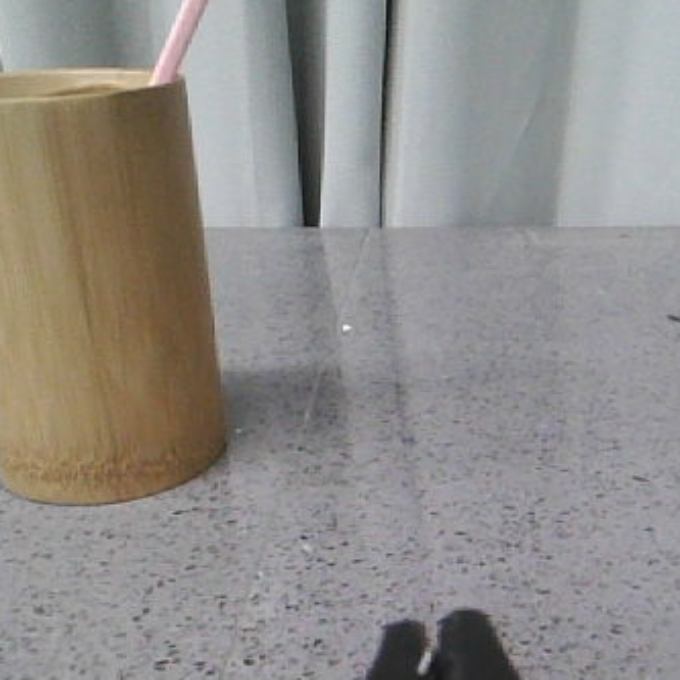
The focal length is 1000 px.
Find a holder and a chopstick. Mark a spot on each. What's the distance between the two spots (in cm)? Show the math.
Holder: pixel (74, 284), depth ≈ 30.0 cm
Chopstick: pixel (188, 13), depth ≈ 31.1 cm
Gap in the image plane ≈ 9.1 cm
Depth gap = 31.1 - 30.0 = 1.1 cm
Total distance = √(gap in the image plane² + depth gap²) = √(9.1² + 1.1²) = 9.2 cm
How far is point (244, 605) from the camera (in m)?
0.279
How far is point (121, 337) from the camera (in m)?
0.312
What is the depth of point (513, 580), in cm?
28.9
